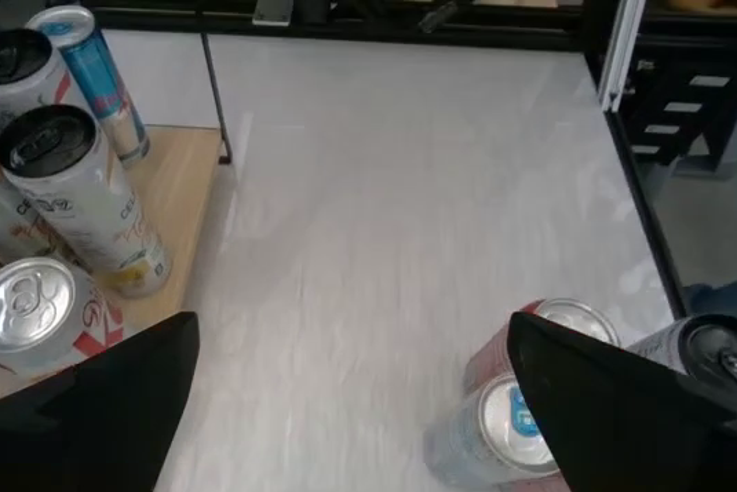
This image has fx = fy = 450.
Q1. Suppose you trimmed away the right half of the picture. Would most of the black-topped can at pixel (x=15, y=66) remain?
A1. yes

Q2. Which half of the photo should I crop off to keep the red can at pixel (x=569, y=312), left or right?
A2. left

Q3. Rotate the picture 270 degrees clockwise. Does the black-topped can at pixel (x=15, y=66) end up above or below the red can at pixel (x=569, y=312)?
A3. below

Q4. To move the Diet Coke can at pixel (x=46, y=321) toward the middle of the image, do I slide it right or left?
A4. right

Q5. Suppose you tipped the photo onto its side so its top edge faced right. Which of the black-topped can at pixel (x=15, y=66) or the Diet Coke can at pixel (x=46, y=321) would sit nearer the right edge?
A5. the black-topped can

Q6. The Diet Coke can at pixel (x=46, y=321) should sit in the middle of the final image. Trimming is not allowed, only adding canvas: which side, left or right?
A6. left

